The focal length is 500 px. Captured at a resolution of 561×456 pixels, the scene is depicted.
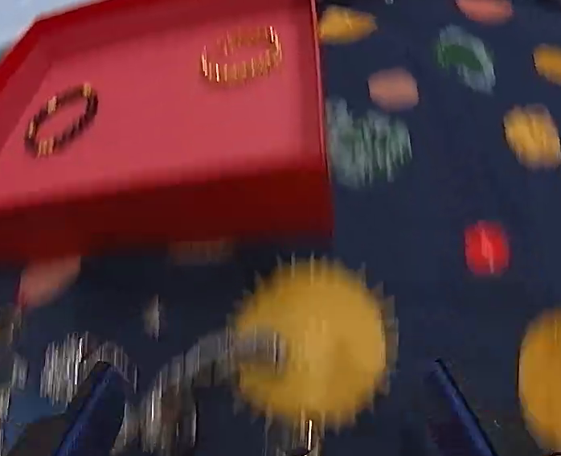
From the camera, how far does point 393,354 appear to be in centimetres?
18.4

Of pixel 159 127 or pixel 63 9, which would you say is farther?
pixel 63 9

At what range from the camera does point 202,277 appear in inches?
8.64

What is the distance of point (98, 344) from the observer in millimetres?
208

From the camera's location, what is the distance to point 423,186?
23.4cm

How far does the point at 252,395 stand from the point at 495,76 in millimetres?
239

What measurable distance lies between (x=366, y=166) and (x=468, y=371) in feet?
0.38

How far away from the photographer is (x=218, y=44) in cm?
35.6

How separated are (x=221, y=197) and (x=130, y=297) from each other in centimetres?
6.5

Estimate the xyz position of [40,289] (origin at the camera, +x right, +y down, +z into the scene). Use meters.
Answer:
(-0.122, 0.031, 0.232)

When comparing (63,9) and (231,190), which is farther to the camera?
(63,9)

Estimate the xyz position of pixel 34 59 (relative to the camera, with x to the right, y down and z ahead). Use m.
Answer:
(-0.208, -0.144, 0.369)

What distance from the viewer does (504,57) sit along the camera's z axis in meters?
0.30

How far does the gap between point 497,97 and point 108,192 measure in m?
0.22

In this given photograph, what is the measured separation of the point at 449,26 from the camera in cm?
32.5

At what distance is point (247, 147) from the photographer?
27.5 centimetres

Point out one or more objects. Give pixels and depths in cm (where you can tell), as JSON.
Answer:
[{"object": "red tray", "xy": [143, 218], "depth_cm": 21.2}, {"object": "black bead bracelet", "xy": [63, 121]}, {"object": "gold bangle", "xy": [241, 57]}]

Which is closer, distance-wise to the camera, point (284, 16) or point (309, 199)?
point (309, 199)
